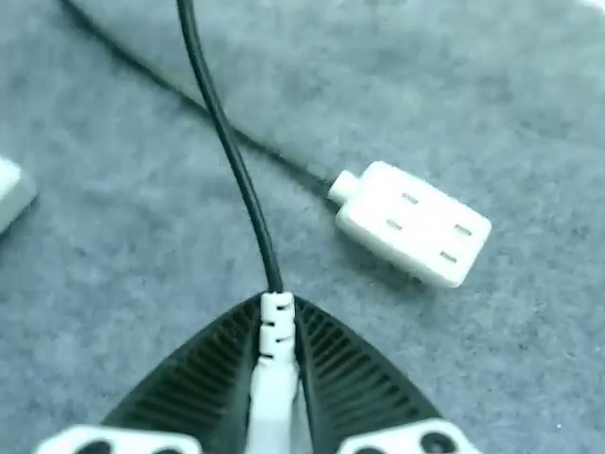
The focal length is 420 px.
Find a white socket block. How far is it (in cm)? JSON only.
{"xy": [411, 222], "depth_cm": 15.0}
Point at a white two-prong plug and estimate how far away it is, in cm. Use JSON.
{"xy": [275, 335], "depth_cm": 11.2}
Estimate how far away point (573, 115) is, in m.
0.189
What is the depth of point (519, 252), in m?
0.176
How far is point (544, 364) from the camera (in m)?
0.172
